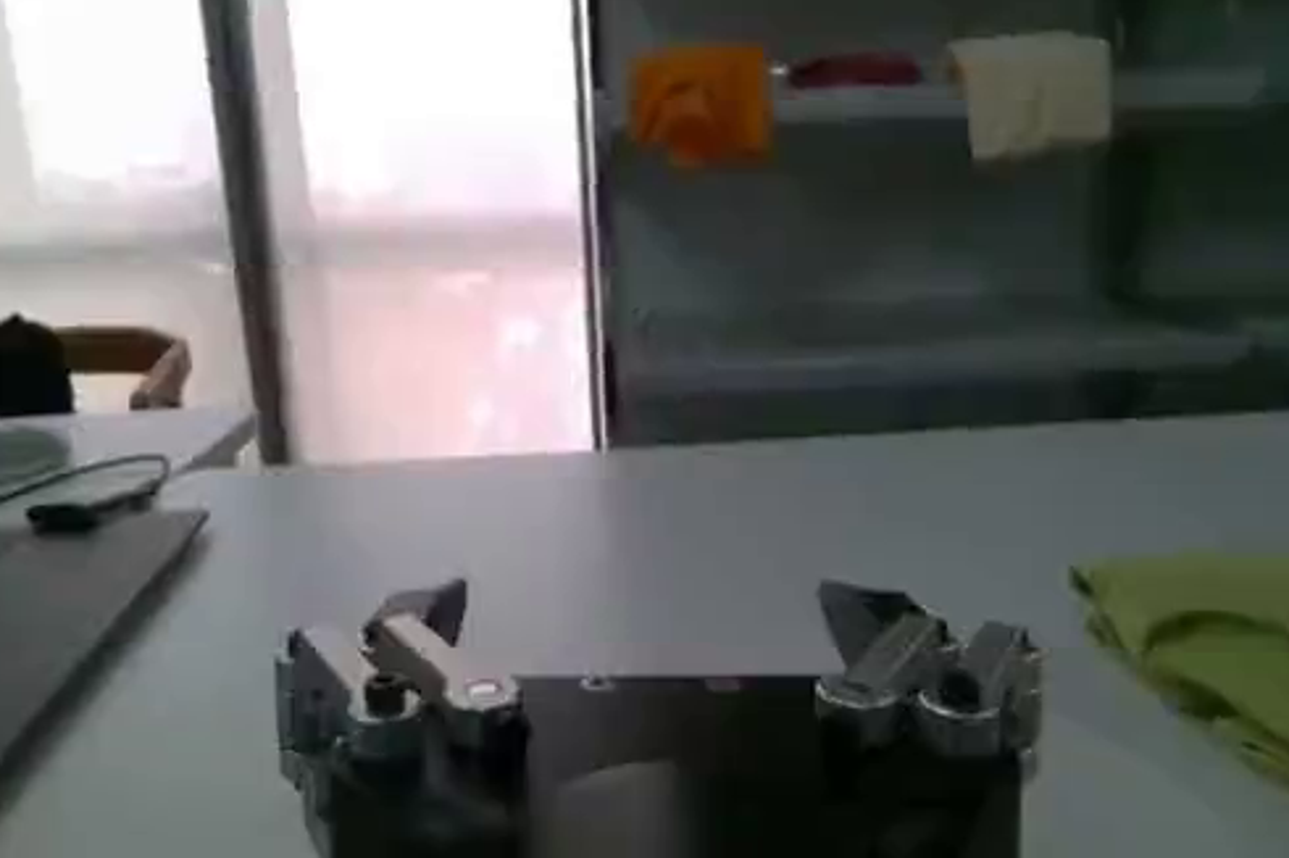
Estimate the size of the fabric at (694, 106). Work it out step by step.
Real size ≈ 18.4 cm
Edges: (630, 106), (772, 106)
Apparent size = 772 - 630 = 142 px
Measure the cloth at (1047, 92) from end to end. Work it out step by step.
Real size ≈ 19.8 cm
Edges: (965, 101), (1112, 86)
Apparent size = sqrt((1112 - 965)^2 + (101 - 86)^2) = 148 px
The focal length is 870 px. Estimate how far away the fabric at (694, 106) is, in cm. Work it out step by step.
Distance from the camera = focal length * real size / apparent size = 870 * 18.4 / 142 = 112.7 cm
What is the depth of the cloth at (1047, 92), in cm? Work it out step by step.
Distance from the camera = focal length * real size / apparent size = 870 * 19.8 / 148 = 116.4 cm
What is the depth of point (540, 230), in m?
1.707
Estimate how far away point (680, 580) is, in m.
0.452
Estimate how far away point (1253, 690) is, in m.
0.303
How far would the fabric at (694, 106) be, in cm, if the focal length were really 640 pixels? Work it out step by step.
Distance from the camera = focal length * real size / apparent size = 640 * 18.4 / 142 = 82.9 cm
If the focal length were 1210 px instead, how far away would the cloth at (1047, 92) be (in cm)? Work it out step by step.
Distance from the camera = focal length * real size / apparent size = 1210 * 19.8 / 148 = 161.9 cm
